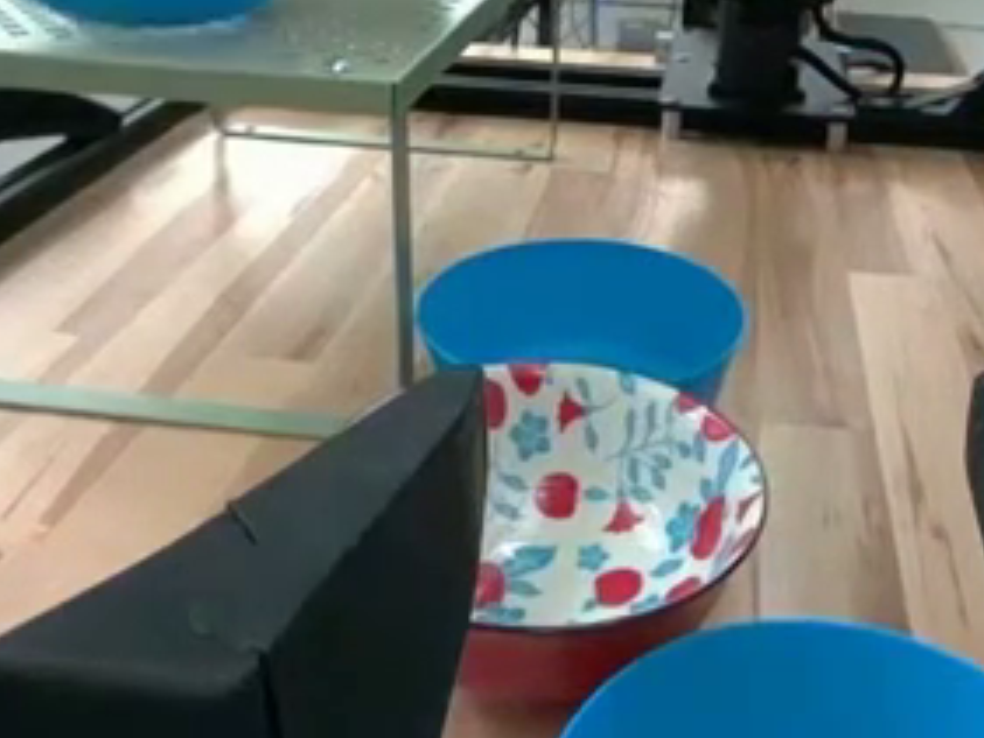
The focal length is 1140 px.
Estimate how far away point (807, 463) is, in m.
0.414
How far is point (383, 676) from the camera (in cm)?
7.4
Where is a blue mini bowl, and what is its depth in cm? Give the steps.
Location: (611, 306)
Endpoints: (427, 290), (743, 331)
Span in pixels = sqrt((743 - 427)**2 + (331 - 290)**2) = 319 px
True span ~ 11.8 cm
Depth = focal length * true span / span in pixels = 1140 * 11.8 / 319 = 42.2 cm
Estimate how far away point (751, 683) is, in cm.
26.3
